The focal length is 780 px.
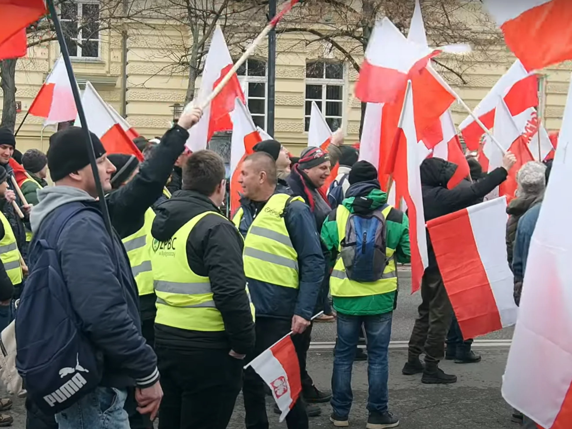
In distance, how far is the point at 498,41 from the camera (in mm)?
16750

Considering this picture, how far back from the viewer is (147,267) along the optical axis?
4.83 meters

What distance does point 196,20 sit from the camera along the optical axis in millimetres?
17250

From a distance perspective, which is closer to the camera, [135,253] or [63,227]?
[63,227]

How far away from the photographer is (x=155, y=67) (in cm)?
2252

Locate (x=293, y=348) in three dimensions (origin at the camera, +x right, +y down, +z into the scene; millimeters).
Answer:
(44, 825, 4785)

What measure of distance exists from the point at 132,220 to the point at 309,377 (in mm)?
2953

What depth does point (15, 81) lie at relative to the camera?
70.8ft

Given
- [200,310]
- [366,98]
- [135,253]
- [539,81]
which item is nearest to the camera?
[200,310]

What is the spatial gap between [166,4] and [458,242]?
14.3 metres

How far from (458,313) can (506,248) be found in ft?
2.45

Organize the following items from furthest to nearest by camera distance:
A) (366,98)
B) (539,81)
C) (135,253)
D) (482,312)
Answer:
(539,81)
(366,98)
(482,312)
(135,253)

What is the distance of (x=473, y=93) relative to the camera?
22859mm

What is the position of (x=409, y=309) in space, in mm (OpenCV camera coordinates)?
(1570, 1204, 9875)

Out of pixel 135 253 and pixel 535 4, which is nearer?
pixel 535 4

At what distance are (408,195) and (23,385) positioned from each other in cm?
336

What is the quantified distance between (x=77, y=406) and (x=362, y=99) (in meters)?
4.69

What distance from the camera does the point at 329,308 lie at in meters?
9.03

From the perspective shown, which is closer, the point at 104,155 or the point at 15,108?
the point at 104,155

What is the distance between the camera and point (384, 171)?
262 inches

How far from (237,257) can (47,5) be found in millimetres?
1536

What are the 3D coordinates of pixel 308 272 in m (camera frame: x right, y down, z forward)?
(0.15, 0.36, 4.92)

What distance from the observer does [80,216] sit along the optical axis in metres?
2.96
